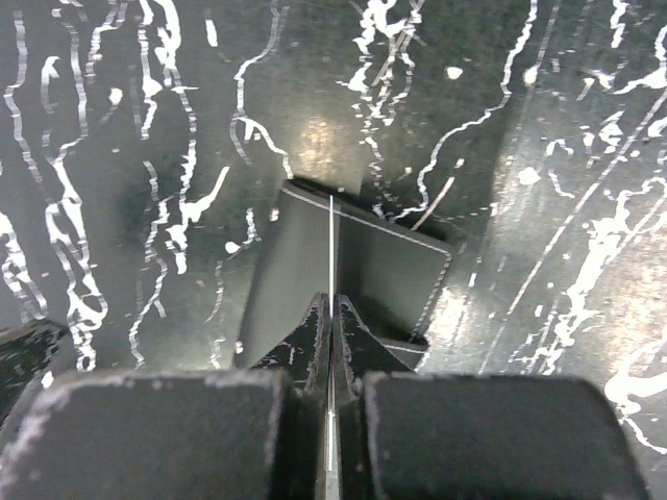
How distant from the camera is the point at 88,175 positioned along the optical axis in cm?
21.1

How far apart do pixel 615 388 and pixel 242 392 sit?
193 mm

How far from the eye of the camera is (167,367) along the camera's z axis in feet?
0.79

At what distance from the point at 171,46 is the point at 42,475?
19.0cm

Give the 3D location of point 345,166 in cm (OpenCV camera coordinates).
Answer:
(0.3, -3.8, 17.4)

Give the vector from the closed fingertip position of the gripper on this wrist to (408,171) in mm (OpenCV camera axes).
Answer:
(31, -53, 18)

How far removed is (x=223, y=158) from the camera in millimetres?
188

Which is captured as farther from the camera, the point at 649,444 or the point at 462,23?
the point at 649,444

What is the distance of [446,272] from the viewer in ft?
0.58

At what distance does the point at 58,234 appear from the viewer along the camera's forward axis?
0.754ft

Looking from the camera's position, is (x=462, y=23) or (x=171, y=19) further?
(x=171, y=19)

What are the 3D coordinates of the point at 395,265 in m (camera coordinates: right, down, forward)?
(0.024, 0.004, 0.172)

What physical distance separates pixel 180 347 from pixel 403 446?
22.5cm

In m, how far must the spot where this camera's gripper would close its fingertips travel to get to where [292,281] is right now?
0.04

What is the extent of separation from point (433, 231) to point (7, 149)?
230 mm

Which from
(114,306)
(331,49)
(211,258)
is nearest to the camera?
(331,49)

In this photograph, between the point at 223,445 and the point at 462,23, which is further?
the point at 462,23

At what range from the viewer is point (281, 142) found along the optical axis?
178mm

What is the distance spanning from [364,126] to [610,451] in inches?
5.98

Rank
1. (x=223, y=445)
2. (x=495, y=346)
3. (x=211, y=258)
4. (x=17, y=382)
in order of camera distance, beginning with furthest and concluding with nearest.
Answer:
(x=211, y=258), (x=495, y=346), (x=17, y=382), (x=223, y=445)

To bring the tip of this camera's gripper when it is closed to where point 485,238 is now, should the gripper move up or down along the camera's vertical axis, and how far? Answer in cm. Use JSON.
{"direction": "up", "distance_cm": 2.6}

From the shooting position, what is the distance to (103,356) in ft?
0.82

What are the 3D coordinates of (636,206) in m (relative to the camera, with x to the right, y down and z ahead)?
(0.111, -0.018, 0.149)

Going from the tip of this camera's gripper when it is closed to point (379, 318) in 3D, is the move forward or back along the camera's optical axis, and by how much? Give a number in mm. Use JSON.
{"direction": "forward", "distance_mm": 32}

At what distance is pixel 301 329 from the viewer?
0.11 meters

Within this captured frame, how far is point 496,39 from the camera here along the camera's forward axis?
0.14 meters

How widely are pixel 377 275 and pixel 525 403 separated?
14.2 centimetres
